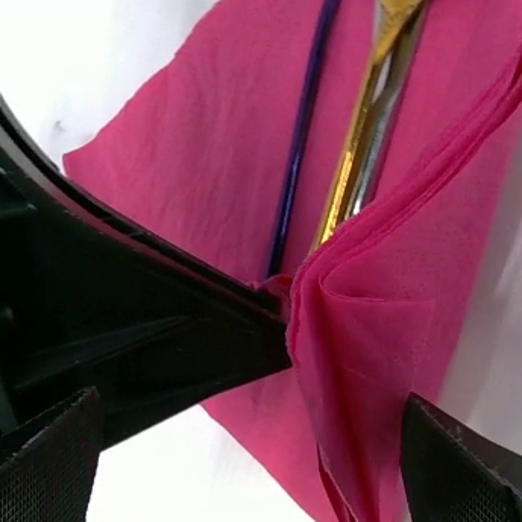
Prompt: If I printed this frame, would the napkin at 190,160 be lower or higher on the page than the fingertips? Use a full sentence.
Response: In the frame, the napkin at 190,160 appears higher than the fingertips.

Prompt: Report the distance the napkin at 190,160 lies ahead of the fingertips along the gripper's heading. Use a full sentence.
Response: Ignoring sideways offset, the napkin at 190,160 is ahead of the fingertips along the gripper's pointing direction by 120 mm.

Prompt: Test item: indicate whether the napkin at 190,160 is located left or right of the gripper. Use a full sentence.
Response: The napkin at 190,160 is positioned to the gripper's left.

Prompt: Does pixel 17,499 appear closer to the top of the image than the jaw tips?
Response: No.

